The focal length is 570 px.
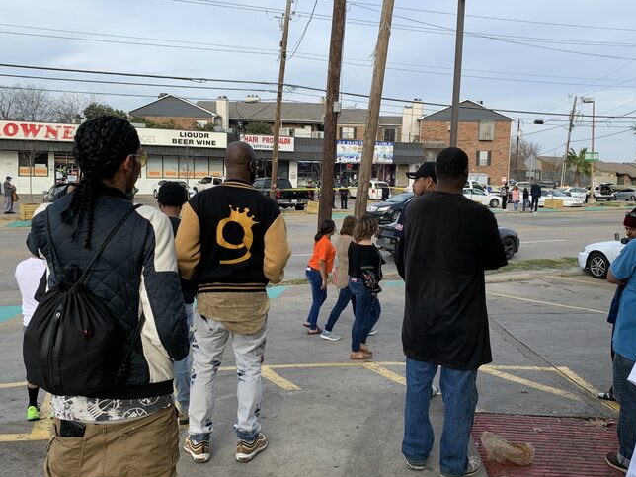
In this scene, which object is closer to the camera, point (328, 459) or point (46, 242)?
point (46, 242)

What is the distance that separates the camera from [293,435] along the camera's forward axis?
404 cm

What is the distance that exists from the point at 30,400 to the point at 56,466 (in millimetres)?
2596

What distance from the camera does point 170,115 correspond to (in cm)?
5598

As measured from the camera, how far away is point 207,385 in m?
3.67

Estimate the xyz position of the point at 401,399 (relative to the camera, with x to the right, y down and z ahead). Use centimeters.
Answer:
(70, 134, 475)

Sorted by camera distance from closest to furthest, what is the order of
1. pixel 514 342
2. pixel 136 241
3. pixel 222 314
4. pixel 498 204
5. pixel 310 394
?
pixel 136 241 → pixel 222 314 → pixel 310 394 → pixel 514 342 → pixel 498 204

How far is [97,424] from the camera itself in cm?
208

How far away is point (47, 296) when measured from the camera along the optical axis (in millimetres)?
2021

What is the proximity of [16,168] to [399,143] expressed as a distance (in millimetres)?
29226

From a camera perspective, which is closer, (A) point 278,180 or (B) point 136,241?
(B) point 136,241

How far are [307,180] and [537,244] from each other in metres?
28.8

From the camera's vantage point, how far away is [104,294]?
6.67 feet

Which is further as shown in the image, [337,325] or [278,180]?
[278,180]

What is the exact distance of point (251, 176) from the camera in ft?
12.2

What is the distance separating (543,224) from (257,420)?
79.7 ft

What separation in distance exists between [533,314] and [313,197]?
81.1ft

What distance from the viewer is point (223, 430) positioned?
162 inches

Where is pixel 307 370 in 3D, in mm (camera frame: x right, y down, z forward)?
(-99, 1284, 5536)

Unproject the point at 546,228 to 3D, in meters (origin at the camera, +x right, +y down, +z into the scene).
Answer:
(9.57, -0.42, 23.47)

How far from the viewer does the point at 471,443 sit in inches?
156

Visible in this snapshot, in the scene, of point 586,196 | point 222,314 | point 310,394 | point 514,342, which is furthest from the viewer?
point 586,196

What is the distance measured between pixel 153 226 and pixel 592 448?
3451mm
